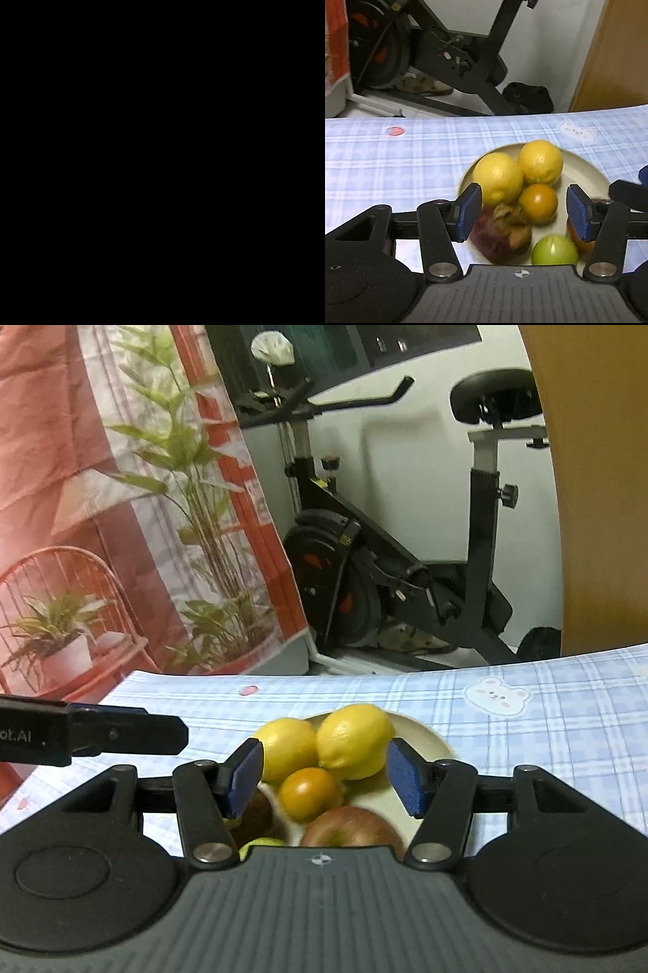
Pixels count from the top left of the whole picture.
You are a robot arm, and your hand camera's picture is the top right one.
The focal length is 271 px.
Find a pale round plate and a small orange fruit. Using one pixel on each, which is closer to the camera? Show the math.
Pale round plate: pixel (595, 176), depth ≈ 33.4 cm
Small orange fruit: pixel (538, 203), depth ≈ 26.2 cm
Depths: 26.2 < 33.4
Answer: small orange fruit
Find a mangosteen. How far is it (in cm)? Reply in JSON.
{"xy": [504, 234], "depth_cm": 21.5}
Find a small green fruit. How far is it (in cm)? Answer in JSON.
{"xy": [554, 250], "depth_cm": 21.9}
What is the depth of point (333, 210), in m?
0.240
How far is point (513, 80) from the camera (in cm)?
129.9
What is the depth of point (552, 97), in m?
1.323
